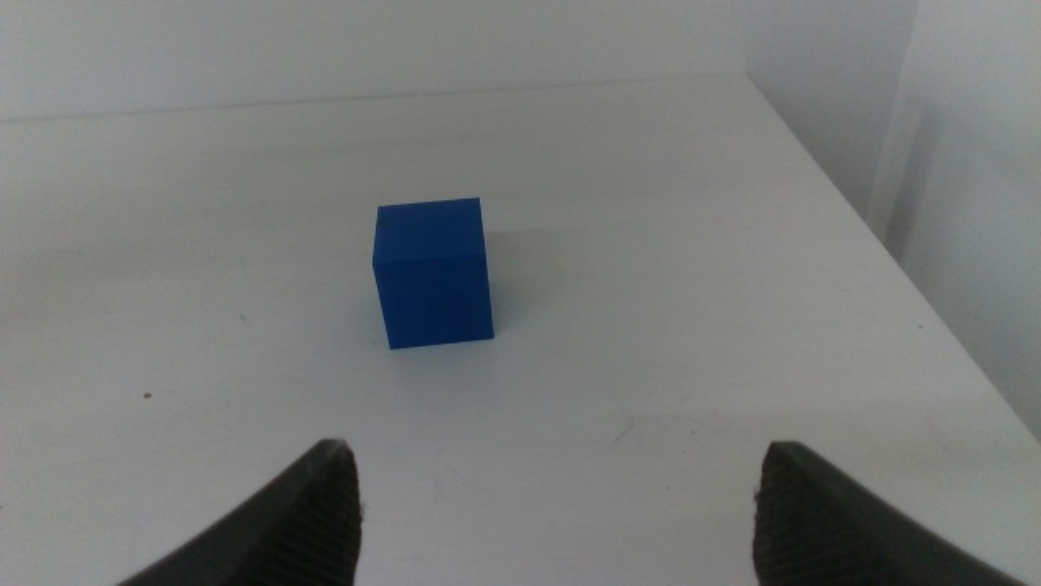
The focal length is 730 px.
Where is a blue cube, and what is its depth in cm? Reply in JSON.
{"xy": [428, 251], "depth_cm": 32.8}
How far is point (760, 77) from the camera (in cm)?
62.3
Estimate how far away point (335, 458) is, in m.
0.105
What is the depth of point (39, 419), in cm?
32.8
